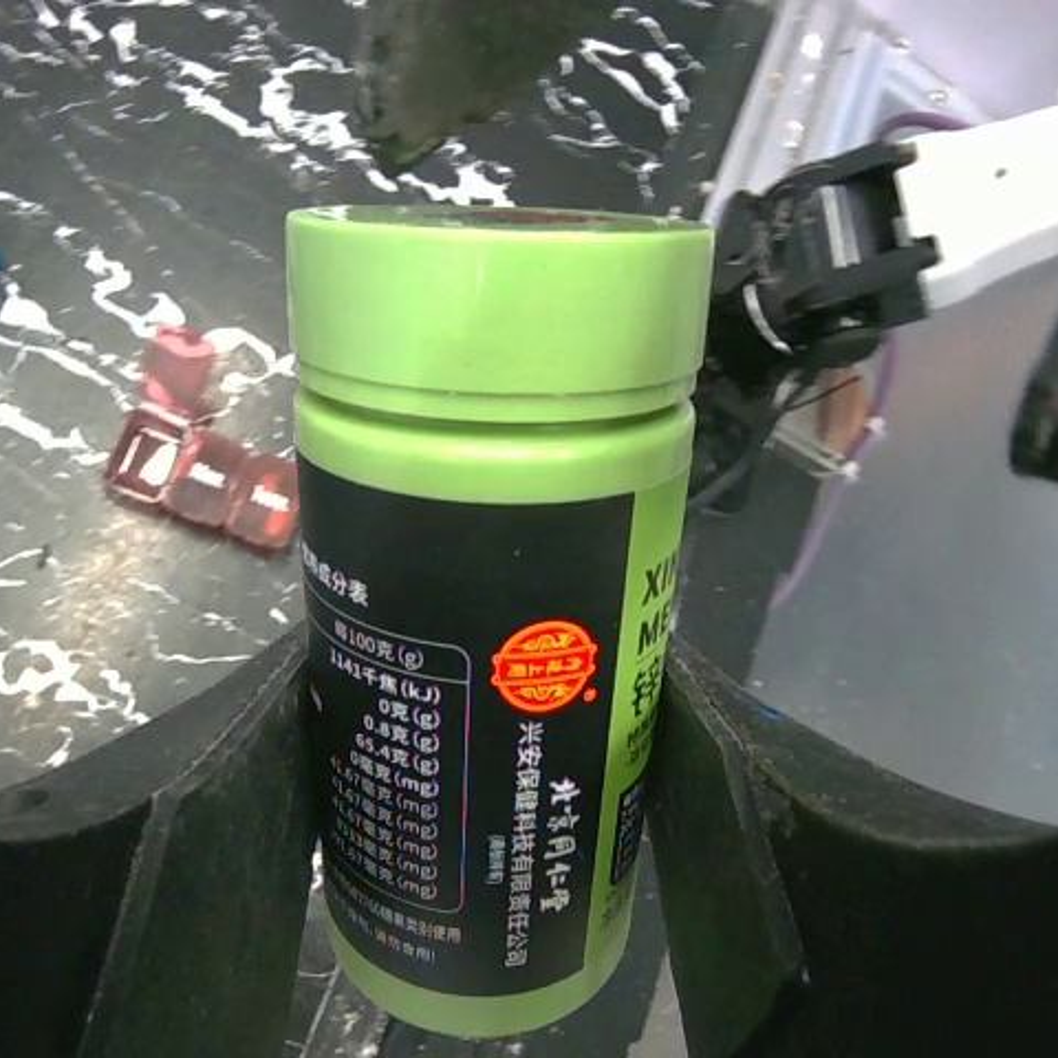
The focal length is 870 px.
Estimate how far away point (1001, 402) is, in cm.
58.1
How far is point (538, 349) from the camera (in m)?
0.08
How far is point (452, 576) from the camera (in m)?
0.09
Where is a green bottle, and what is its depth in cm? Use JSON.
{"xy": [490, 552], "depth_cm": 9.0}
